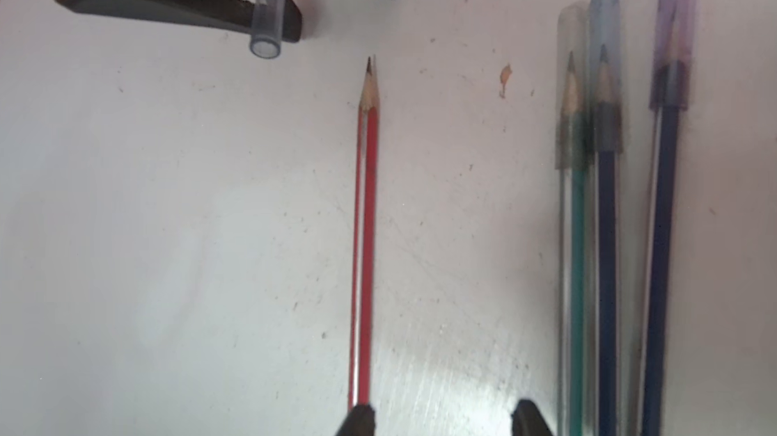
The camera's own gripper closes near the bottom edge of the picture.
- the red-and-white pencil at (368, 108) approach depth from the fingertips: 4 inches
- Image vertical correction to aim the jaws at the red-and-white pencil at (368, 108): up
- required lateral move for the red-and-white pencil at (368, 108): left
